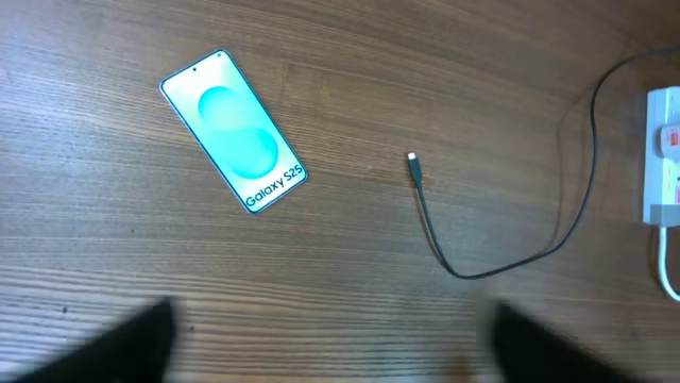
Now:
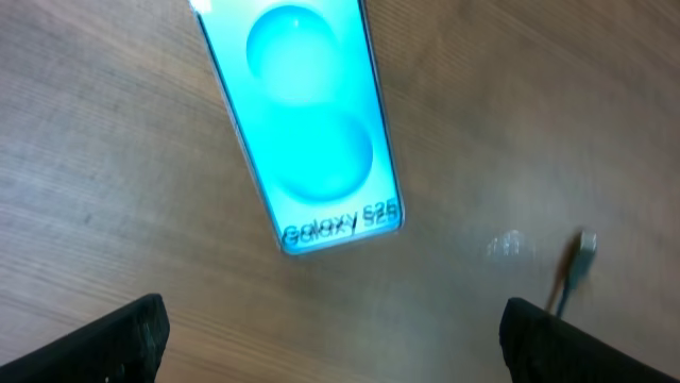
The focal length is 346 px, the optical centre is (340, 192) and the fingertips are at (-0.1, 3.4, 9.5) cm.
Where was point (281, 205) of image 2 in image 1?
[239, 185]
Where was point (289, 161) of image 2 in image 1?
[236, 160]
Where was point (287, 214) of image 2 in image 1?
[244, 190]
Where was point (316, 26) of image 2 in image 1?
[228, 92]
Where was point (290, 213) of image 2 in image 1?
[246, 188]
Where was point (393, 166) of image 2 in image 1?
[290, 147]
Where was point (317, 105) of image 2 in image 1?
[241, 128]
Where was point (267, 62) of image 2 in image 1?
[210, 114]
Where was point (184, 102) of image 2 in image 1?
[173, 149]
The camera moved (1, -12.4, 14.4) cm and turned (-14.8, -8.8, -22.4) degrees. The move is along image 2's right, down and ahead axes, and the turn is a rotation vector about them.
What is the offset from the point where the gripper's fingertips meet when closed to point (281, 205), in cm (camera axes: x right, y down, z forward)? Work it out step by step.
Same point in image 1: (239, 185)
Lens distortion: small
Corrected for the turn = (239, 185) rotated by (14.8, 8.8, 22.4) degrees = (318, 68)
Disparity in y = 68 - 205 = -137 px
Pixels from centre = 68 - 192 = -124 px
Depth = (focal length * move down - pixels from centre * move ahead) / disparity = (346 * (-12.4) - (-124) * 14.4) / (-137) = (-4290.4 - (-1785.6)) / (-137) = -2504.8 / (-137) = 18.3 cm
Right of the camera = (x - centre x) * depth / focal length = (281 - 340) * 18.3 / 346 = -3.1 cm
Down from the camera = (y - centre y) * depth / focal length = (205 - 192) * 18.3 / 346 = 0.7 cm
Offset = (right, down, depth) - fingertips = (-3.1, 0.7, 18.3) - (-0.1, 3.4, 9.5) = (-3.0, -2.7, 8.8) cm
Between the fingers? no
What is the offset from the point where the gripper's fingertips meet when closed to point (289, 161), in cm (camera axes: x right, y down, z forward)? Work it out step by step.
Same point in image 1: (236, 160)
Lens distortion: small
Corrected for the turn = (236, 160) rotated by (14.8, 8.8, 22.4) degrees = (324, 41)
Disparity in y = 41 - 161 = -120 px
Pixels from centre = 41 - 192 = -151 px
Depth = (focal length * move down - pixels from centre * move ahead) / disparity = (346 * (-12.4) - (-151) * 14.4) / (-120) = (-4290.4 - (-2174.4)) / (-120) = -2116 / (-120) = 17.6 cm
Right of the camera = (x - centre x) * depth / focal length = (289 - 340) * 17.6 / 346 = -2.6 cm
Down from the camera = (y - centre y) * depth / focal length = (161 - 192) * 17.6 / 346 = -1.6 cm
Offset = (right, down, depth) - fingertips = (-2.6, -1.6, 17.6) - (-0.1, 3.4, 9.5) = (-2.5, -5.0, 8.1) cm
Between the fingers? no
